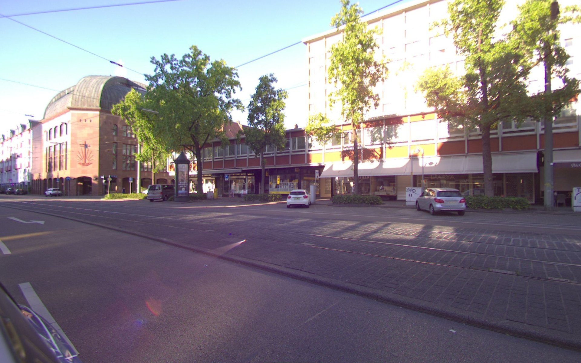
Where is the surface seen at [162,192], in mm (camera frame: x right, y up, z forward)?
(-14040, -1352, 34412)

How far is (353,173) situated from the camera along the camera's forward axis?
29516 mm

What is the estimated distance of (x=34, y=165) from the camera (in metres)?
75.2

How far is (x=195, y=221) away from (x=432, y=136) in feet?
72.4

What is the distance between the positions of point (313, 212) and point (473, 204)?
10201 mm

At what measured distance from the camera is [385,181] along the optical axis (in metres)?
34.6

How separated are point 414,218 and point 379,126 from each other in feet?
49.7

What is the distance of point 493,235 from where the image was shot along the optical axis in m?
8.59

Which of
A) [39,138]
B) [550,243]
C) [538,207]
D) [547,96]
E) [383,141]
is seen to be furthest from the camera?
[39,138]

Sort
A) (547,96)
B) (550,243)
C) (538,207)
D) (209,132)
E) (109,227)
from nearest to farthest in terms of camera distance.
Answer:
(550,243) → (109,227) → (547,96) → (538,207) → (209,132)

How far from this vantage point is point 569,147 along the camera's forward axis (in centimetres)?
2070

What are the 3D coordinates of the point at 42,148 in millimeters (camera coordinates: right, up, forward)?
(-55226, 6959, 68579)

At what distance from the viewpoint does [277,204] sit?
2925 cm

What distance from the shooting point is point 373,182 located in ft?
106

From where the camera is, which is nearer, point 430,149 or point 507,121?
point 507,121

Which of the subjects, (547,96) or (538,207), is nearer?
(547,96)

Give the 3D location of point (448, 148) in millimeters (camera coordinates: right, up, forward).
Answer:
(13624, 2563, 25268)

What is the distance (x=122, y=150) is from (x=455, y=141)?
5984 centimetres

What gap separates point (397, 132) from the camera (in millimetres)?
28044

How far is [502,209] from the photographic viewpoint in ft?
60.4

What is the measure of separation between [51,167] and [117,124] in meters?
19.5

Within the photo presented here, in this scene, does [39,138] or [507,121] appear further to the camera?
[39,138]

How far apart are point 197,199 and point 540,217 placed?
102 ft
